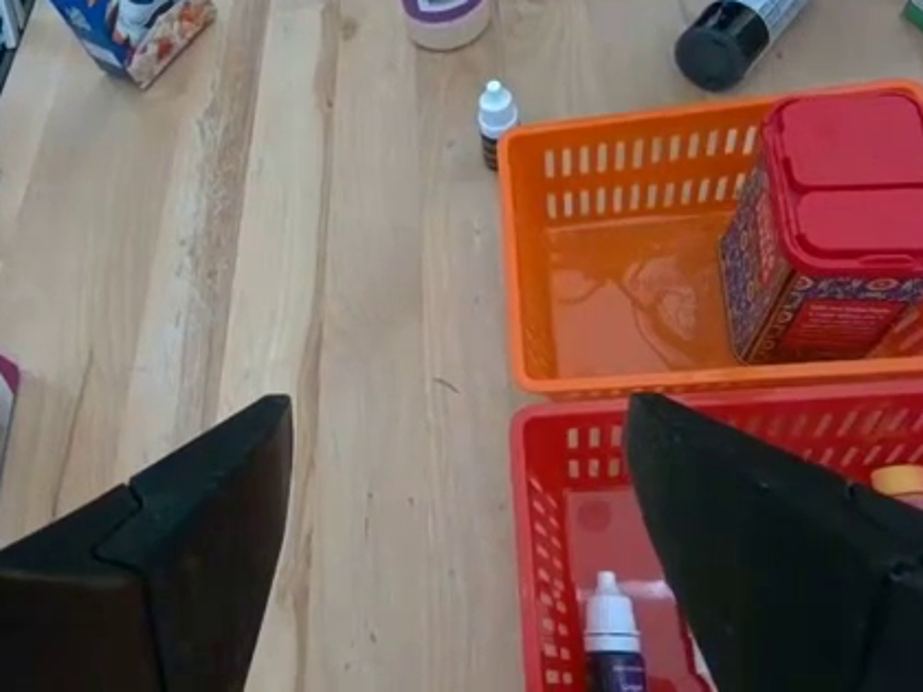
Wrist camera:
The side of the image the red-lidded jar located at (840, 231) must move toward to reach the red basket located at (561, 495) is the left.
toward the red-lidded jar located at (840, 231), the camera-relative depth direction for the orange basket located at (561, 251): closer
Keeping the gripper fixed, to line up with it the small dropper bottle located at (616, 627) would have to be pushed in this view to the left.
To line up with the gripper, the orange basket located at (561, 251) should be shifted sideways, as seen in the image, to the left.
